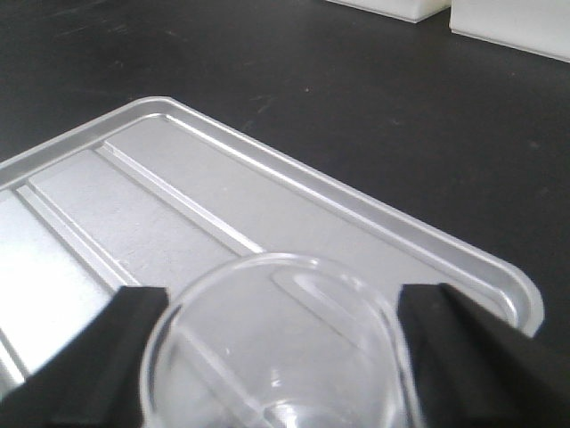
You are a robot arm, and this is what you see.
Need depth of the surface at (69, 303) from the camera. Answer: 0.160 meters
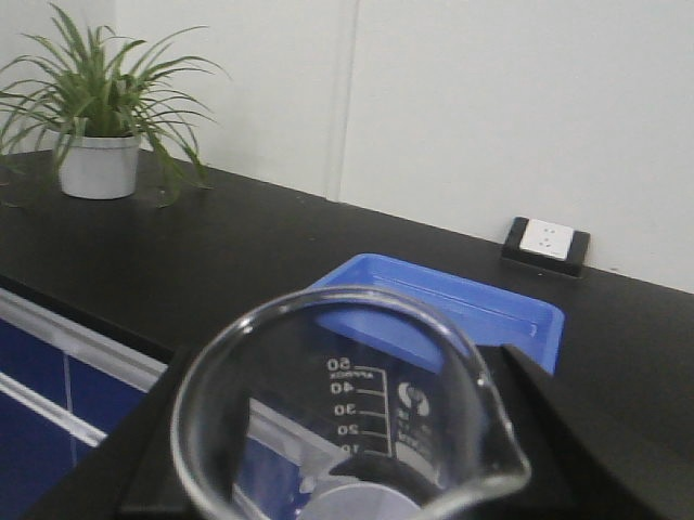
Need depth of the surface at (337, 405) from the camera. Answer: 0.118 meters
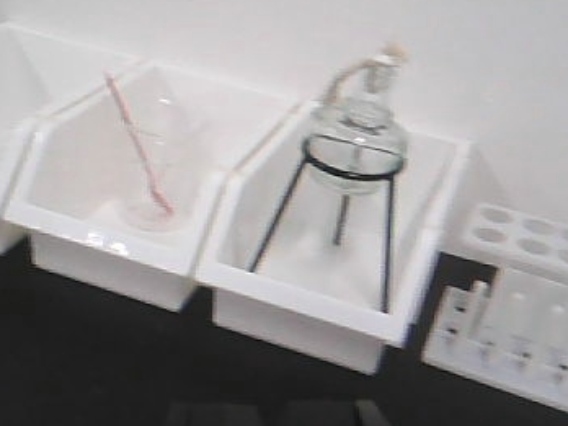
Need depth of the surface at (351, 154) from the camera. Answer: 0.598 meters
